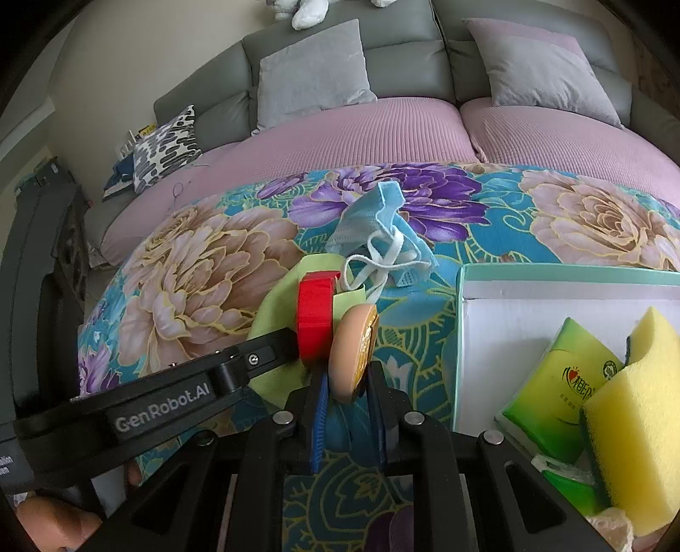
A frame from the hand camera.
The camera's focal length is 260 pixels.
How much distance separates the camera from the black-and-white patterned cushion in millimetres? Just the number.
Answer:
810
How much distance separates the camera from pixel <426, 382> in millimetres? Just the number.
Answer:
130
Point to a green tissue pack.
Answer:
<560, 381>
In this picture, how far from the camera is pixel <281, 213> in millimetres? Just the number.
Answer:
278
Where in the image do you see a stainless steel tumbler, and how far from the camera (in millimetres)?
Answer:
no stainless steel tumbler in view
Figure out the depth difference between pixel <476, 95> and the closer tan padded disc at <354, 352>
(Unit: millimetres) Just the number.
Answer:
439
